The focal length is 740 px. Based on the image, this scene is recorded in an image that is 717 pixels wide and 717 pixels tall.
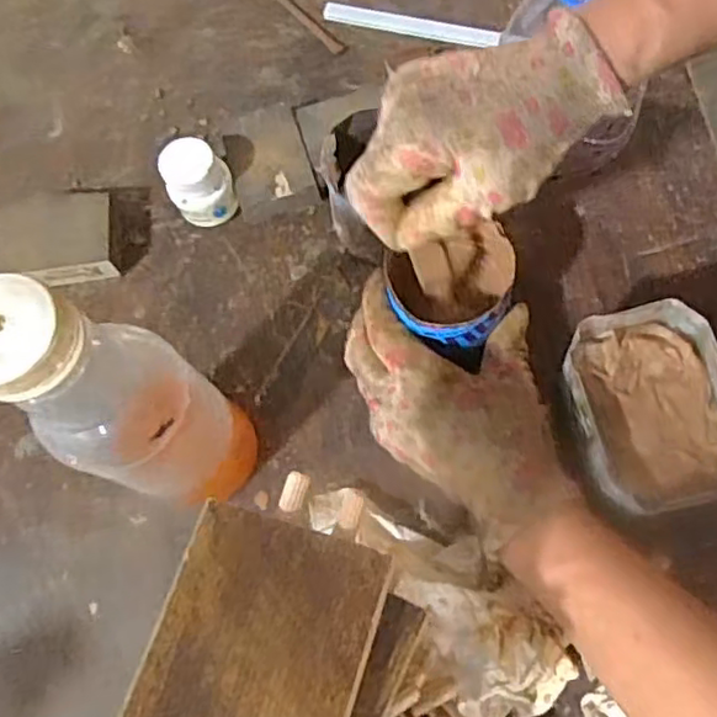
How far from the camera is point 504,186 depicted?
0.309 m

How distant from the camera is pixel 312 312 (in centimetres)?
46.4

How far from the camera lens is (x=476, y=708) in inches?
14.48

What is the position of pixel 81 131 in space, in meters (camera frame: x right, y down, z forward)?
(-0.182, -0.156, 0.521)

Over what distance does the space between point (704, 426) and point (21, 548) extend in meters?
0.377

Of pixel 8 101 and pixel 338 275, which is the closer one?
pixel 338 275

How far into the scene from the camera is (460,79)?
0.990ft

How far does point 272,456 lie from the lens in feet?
1.427

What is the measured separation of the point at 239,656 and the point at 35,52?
48.3 cm

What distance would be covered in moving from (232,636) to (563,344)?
10.84 inches

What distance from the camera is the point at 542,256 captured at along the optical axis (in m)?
0.457

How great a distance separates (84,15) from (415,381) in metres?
0.387

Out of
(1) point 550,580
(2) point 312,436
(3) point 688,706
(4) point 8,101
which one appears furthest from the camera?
(4) point 8,101

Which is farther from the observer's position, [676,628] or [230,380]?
[230,380]

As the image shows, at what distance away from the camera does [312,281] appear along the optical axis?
47.1cm

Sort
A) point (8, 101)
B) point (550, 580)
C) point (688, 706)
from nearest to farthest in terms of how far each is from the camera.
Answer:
point (688, 706), point (550, 580), point (8, 101)

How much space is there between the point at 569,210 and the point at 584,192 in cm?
1.6

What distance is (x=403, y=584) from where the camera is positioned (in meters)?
0.376

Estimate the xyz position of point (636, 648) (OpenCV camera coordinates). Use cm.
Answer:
(11.8, 12.0, 30.1)

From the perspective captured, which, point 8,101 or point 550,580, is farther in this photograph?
point 8,101

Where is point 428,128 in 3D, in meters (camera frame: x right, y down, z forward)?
(0.031, -0.095, 0.296)

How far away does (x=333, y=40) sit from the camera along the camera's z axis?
0.526 metres

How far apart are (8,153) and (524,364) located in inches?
14.86
